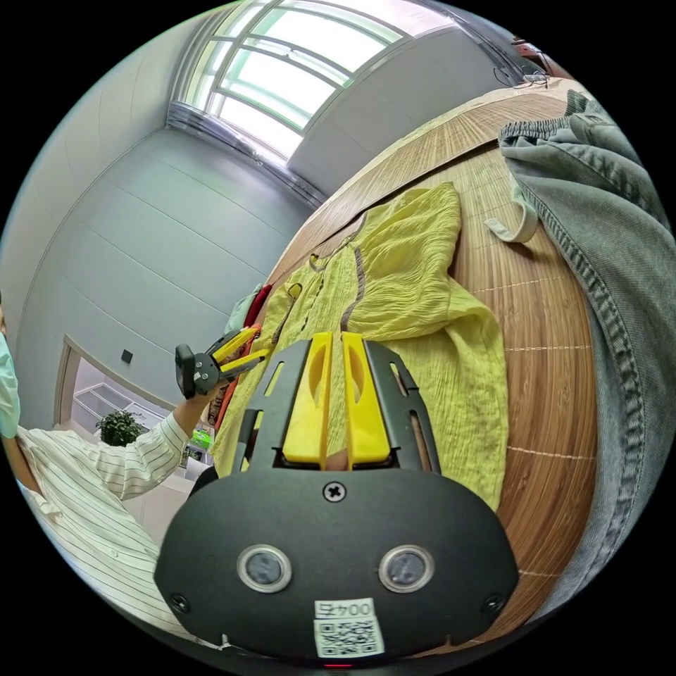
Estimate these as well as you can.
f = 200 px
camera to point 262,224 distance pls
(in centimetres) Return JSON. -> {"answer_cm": 193.3}
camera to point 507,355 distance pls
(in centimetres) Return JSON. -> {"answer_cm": 10.9}
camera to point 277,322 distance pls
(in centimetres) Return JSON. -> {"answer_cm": 55.1}
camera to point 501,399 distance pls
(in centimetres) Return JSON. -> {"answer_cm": 9.9}
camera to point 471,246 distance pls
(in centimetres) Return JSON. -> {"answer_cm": 17.1}
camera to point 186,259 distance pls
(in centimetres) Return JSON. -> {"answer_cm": 150.4}
